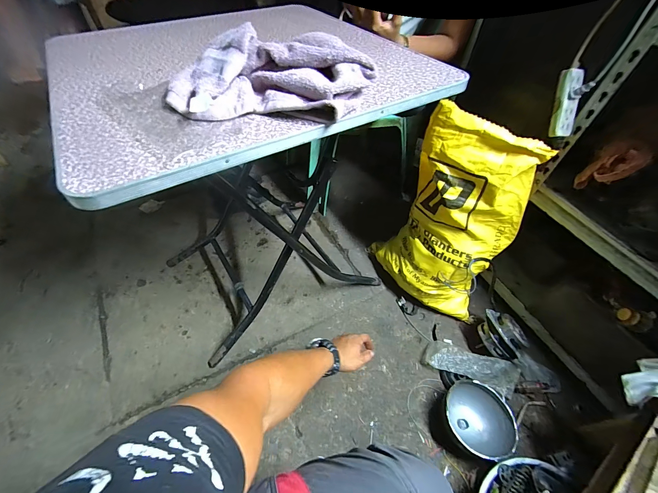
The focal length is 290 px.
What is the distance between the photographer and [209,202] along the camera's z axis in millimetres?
1181

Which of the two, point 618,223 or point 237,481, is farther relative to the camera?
point 618,223

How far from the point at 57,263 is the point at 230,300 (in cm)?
61.2

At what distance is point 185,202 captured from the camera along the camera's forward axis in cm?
120.2

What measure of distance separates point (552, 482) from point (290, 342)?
2.296ft

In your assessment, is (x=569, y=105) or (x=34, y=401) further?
(x=34, y=401)

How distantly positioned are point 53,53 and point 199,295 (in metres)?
0.68

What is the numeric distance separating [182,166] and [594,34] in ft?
2.76

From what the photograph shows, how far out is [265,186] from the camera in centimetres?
135.9

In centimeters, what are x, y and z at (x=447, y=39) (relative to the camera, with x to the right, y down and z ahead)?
(34.4, -60.2, 85.6)

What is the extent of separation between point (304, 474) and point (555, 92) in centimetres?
87.7

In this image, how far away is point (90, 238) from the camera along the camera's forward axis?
1.10m

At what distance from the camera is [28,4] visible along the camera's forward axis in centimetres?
157.9

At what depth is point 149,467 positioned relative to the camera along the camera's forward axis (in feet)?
0.53

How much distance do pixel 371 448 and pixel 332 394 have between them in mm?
478

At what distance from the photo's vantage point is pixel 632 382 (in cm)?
57.4

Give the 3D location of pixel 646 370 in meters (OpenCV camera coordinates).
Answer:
(0.648, 0.254, 0.603)

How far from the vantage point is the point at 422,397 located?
82.8 cm

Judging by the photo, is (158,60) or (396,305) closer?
(158,60)

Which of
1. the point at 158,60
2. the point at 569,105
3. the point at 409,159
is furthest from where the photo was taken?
the point at 409,159

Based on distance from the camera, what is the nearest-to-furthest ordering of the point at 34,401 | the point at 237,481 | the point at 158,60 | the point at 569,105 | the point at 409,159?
the point at 237,481, the point at 158,60, the point at 569,105, the point at 34,401, the point at 409,159

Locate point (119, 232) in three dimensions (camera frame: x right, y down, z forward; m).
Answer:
(-0.798, -0.052, 1.121)

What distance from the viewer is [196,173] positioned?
1.057 ft
